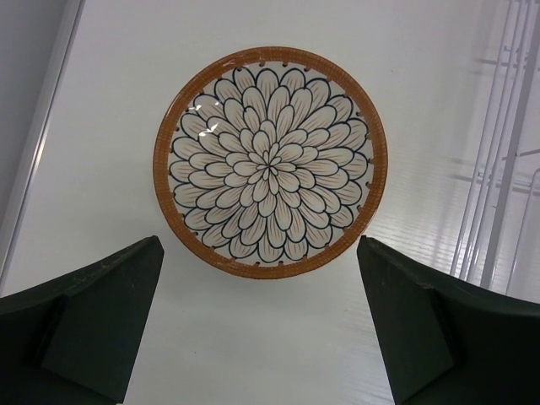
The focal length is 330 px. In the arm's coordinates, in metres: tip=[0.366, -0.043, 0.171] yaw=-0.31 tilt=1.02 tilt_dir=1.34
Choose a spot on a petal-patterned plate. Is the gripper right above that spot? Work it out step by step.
Petal-patterned plate: pixel (271, 158)
Spot straight below the gripper: (285, 247)
Gap right in the picture ~ -0.013 m
Gap up in the picture ~ 0.083 m
Picture right, in the arm's axes = (cos(yaw), sin(yaw)) = (cos(-0.31), sin(-0.31)) = (0.952, -0.305)
Picture up, in the arm's axes = (-sin(yaw), cos(yaw)) = (0.305, 0.952)
Move = gap right * picture right + gap up * picture up = -0.013 * (0.952, -0.305) + 0.083 * (0.305, 0.952) = (0.013, 0.083) m
Target = tip + move = (0.366, -0.043) + (0.013, 0.083) = (0.379, 0.040) m
Distance to move = sqrt(0.013**2 + 0.083**2) = 0.084 m
Lined up (within 0.02 m)? 0.084 >= 0.02, so no
